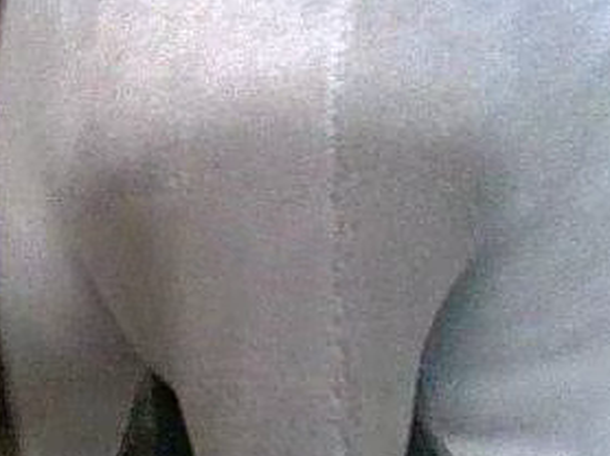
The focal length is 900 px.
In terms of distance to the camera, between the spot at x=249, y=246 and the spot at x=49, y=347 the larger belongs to the spot at x=49, y=347.
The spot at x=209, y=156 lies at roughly 6.7 cm from the camera.
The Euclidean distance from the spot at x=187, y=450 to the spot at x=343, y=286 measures 1.7 cm.
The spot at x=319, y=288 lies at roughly 6.2 cm from the camera.
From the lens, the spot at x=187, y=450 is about 6.5 cm away.
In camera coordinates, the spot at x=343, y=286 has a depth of 6.2 cm.
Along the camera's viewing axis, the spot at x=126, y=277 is 7.2 cm out.
